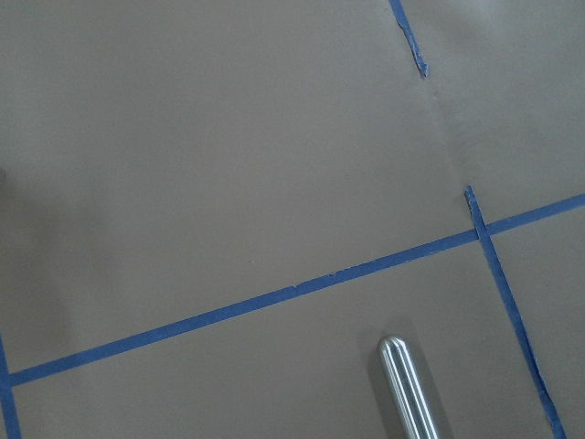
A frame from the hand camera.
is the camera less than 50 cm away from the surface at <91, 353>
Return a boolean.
True
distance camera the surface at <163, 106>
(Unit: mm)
367 mm.
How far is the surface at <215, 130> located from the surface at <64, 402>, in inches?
10 in.
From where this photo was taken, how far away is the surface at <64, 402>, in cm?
32 cm.
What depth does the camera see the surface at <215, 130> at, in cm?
37 cm.
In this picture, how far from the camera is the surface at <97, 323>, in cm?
33 cm.
